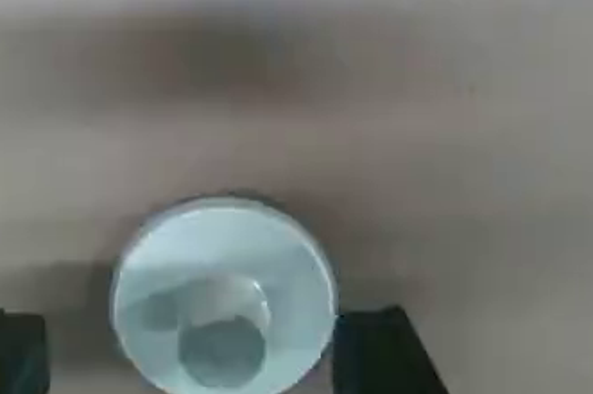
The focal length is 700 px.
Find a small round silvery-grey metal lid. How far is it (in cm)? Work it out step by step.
Position in the image: (221, 301)
Opposite edges: (110, 302), (335, 302)
Span in the image = 335 − 110 = 225 px
Physical span ≈ 6.1 cm
Depth = focal length × physical span / span in the image = 700 × 6.1 / 225 = 19.0 cm
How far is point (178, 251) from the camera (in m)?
0.184
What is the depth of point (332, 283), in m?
0.189
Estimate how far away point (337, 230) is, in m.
0.191
